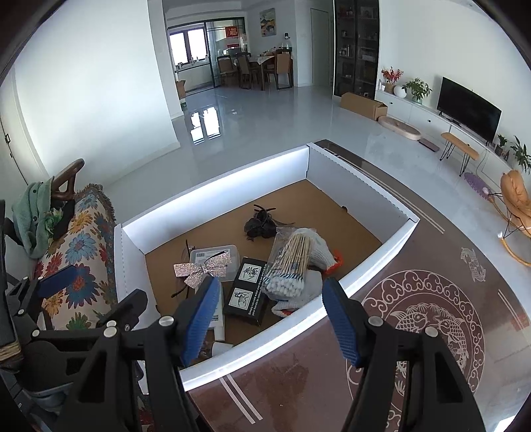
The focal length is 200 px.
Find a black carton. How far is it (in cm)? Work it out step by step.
Pixel: (247, 289)
Endpoints: (232, 285), (264, 294)
Apparent size = sqrt((264 - 232)^2 + (294 - 285)^2) = 33 px
True size: about 5.0 cm
Depth = focal length * true size / apparent size = 200 * 5.0 / 33 = 30.3 cm
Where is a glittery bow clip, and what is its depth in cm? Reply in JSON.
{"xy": [202, 269], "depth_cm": 26.9}
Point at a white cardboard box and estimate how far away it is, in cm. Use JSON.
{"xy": [212, 186], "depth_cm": 37.9}
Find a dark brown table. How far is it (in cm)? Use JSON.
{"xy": [415, 319], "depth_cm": 25.8}
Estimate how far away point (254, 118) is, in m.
2.260
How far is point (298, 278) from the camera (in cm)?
27.1
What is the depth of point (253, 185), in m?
0.433
